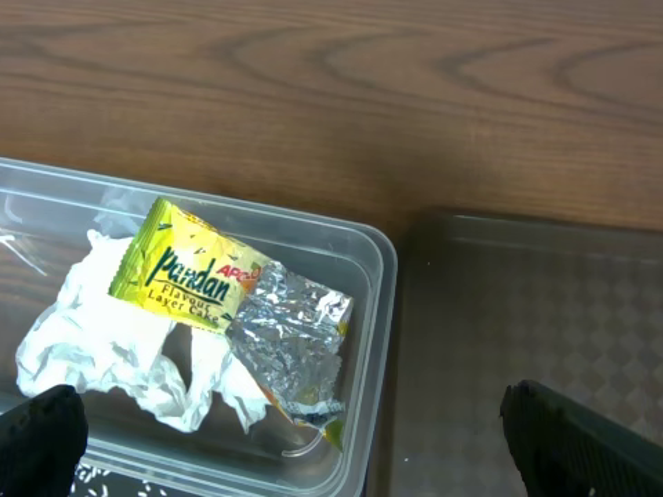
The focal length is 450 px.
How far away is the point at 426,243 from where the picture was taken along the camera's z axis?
325 mm

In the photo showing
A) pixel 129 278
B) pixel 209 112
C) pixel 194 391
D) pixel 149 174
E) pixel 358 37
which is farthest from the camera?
pixel 358 37

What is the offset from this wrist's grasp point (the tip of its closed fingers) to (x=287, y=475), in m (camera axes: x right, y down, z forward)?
(-0.017, 0.104, 0.174)

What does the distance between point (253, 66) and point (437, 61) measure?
16.0 centimetres

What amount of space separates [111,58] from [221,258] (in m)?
0.279

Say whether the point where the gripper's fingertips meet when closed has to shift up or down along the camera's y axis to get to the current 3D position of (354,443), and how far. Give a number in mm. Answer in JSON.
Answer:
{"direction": "down", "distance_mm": 48}

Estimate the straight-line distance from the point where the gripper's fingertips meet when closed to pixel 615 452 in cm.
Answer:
5.7

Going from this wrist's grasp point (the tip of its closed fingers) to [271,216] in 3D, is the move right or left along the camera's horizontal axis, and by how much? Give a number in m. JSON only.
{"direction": "left", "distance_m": 0.021}

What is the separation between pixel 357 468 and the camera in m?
0.182

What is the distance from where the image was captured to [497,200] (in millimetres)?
343

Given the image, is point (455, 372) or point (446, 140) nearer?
point (455, 372)

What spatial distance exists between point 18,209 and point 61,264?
4.9cm

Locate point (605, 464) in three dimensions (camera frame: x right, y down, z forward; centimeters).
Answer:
(4.1, 3.3, 7.1)

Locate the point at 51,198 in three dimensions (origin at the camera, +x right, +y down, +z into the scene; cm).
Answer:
(-17.5, -3.1, 26.4)

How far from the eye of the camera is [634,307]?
1.023ft

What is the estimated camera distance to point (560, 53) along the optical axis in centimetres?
40.2

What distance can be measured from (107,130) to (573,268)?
375 mm

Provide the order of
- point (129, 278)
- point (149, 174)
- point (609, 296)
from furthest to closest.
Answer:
point (149, 174)
point (609, 296)
point (129, 278)

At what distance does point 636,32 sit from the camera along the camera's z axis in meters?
0.412

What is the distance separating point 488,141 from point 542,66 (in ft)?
0.309

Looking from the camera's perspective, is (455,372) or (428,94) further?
(428,94)

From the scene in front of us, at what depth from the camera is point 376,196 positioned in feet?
1.123

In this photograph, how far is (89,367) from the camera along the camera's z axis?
25.3cm

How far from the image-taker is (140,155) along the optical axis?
35.3cm

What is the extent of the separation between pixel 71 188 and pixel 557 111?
364 millimetres

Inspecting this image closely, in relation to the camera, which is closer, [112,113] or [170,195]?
[170,195]

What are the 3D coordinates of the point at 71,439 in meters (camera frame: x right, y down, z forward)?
(-0.053, 0.039, 0.086)
